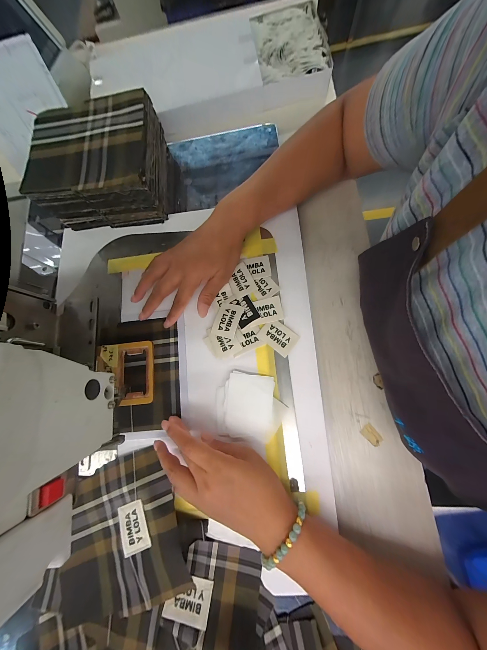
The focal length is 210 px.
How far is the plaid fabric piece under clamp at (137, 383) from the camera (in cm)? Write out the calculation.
Endpoints: (138, 322), (138, 430)
Physical size: about 15.3 cm
Size in the image = 430 - 322 = 108 px
Depth = focal length * physical size / size in the image = 210 * 15.3 / 108 = 29.8 cm
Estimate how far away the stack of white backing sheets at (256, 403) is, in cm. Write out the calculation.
Endpoints: (250, 373), (250, 441)
Physical size: about 8.6 cm
Size in the image = 441 - 373 = 68 px
Depth = focal length * physical size / size in the image = 210 * 8.6 / 68 = 26.6 cm
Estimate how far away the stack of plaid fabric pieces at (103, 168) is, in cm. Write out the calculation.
Endpoints: (20, 184), (168, 184)
Physical size: about 22.3 cm
Size in the image = 168 - 20 = 148 px
Depth = focal length * physical size / size in the image = 210 * 22.3 / 148 = 31.6 cm
